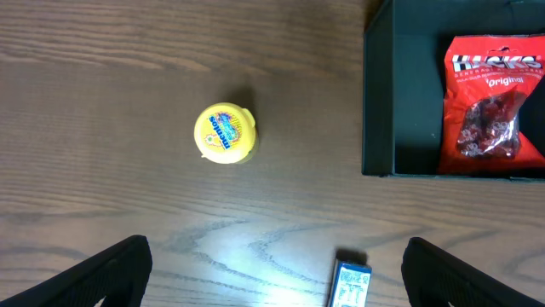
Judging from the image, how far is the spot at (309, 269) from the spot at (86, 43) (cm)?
about 40.0 cm

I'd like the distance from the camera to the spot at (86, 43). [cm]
about 35.1 cm

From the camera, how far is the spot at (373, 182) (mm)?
about 340 mm

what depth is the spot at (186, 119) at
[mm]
about 345 mm

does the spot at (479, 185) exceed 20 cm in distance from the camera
yes

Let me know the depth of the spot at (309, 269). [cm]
about 33.3 cm

